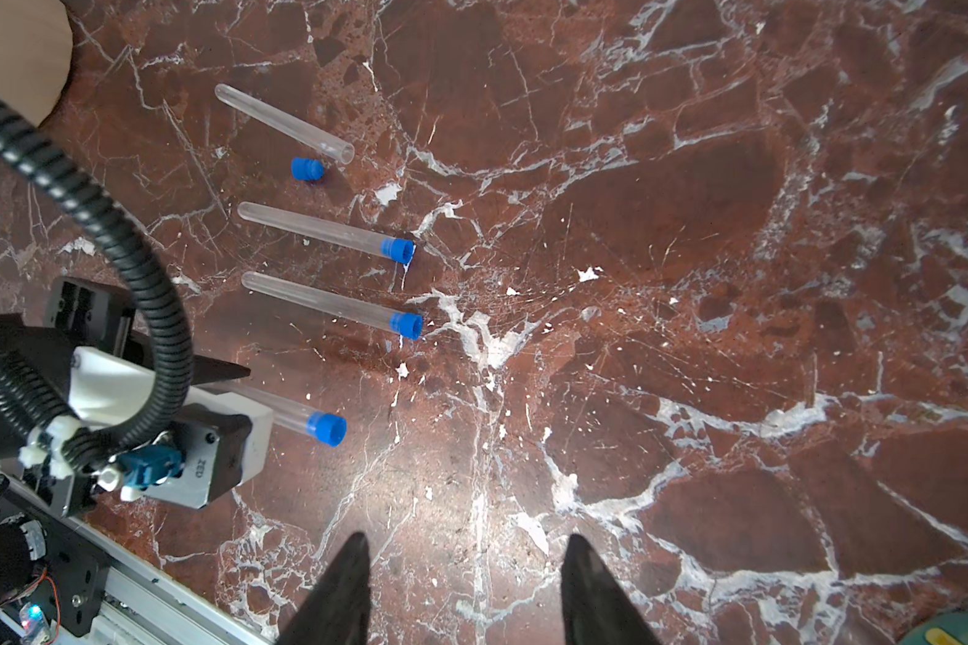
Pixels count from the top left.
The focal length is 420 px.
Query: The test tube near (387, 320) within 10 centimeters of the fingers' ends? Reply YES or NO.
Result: NO
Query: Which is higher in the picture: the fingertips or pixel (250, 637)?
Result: The fingertips
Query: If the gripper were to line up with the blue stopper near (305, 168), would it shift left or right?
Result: Left
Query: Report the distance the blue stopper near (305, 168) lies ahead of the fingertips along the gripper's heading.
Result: Approximately 0.272 meters
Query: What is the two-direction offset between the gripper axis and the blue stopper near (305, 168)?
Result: Left: 0.124 meters / up: 0.038 meters
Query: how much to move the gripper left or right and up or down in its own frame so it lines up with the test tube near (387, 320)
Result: Left: 0.056 meters / down: 0.049 meters
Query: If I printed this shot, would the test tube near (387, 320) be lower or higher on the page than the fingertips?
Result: Higher
